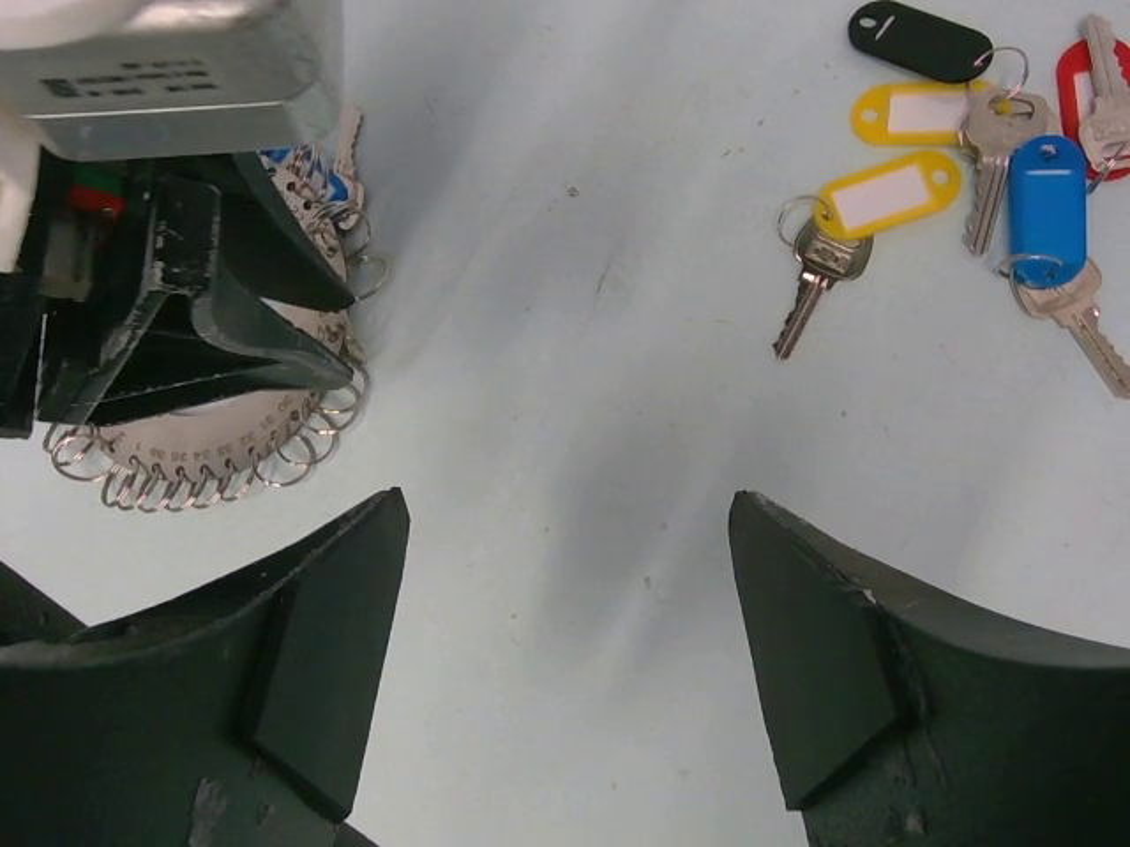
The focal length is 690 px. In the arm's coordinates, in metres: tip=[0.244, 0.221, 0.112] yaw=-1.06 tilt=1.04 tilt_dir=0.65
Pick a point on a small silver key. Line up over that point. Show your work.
Small silver key: at (830, 260)
Spot straight below the gripper: (631, 513)
Offset right in the picture ~ 0.070 m
Offset up in the picture ~ 0.086 m
Picture right, in the arm's axes = (cos(yaw), sin(yaw)) = (cos(-1.06), sin(-1.06)) = (0.489, -0.872)
Picture up, in the arm's axes = (-sin(yaw), cos(yaw)) = (0.872, 0.489)
Move = offset right * picture right + offset up * picture up = 0.070 * (0.489, -0.872) + 0.086 * (0.872, 0.489) = (0.109, -0.019) m
New position = tip + move = (0.244, 0.221) + (0.109, -0.019) = (0.353, 0.202) m
Length of the move = sqrt(0.109**2 + (-0.019)**2) = 0.111 m
Already lined up (within 0.02 m)? 0.111 >= 0.02, so no
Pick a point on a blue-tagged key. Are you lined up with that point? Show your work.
Blue-tagged key: at (1049, 166)
Spot straight below the gripper: (631, 513)
Offset right in the picture ~ 0.136 m
Offset up in the picture ~ 0.108 m
Picture right, in the arm's axes = (cos(yaw), sin(yaw)) = (cos(-1.06), sin(-1.06)) = (0.489, -0.872)
Picture up, in the arm's axes = (-sin(yaw), cos(yaw)) = (0.872, 0.489)
Move = offset right * picture right + offset up * picture up = 0.136 * (0.489, -0.872) + 0.108 * (0.872, 0.489) = (0.161, -0.066) m
New position = tip + move = (0.244, 0.221) + (0.161, -0.066) = (0.405, 0.155) m
Length of the move = sqrt(0.161**2 + (-0.066)**2) = 0.174 m
Lined up (within 0.02 m)? 0.174 >= 0.02, so no
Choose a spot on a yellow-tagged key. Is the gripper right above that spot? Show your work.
Yellow-tagged key: at (880, 198)
Spot straight below the gripper: (631, 513)
Offset right in the picture ~ 0.087 m
Offset up in the picture ~ 0.104 m
Picture right, in the arm's axes = (cos(yaw), sin(yaw)) = (cos(-1.06), sin(-1.06)) = (0.489, -0.872)
Picture up, in the arm's axes = (-sin(yaw), cos(yaw)) = (0.872, 0.489)
Move = offset right * picture right + offset up * picture up = 0.087 * (0.489, -0.872) + 0.104 * (0.872, 0.489) = (0.133, -0.025) m
New position = tip + move = (0.244, 0.221) + (0.133, -0.025) = (0.377, 0.196) m
Length of the move = sqrt(0.133**2 + (-0.025)**2) = 0.135 m
Lined up (within 0.02 m)? 0.135 >= 0.02, so no
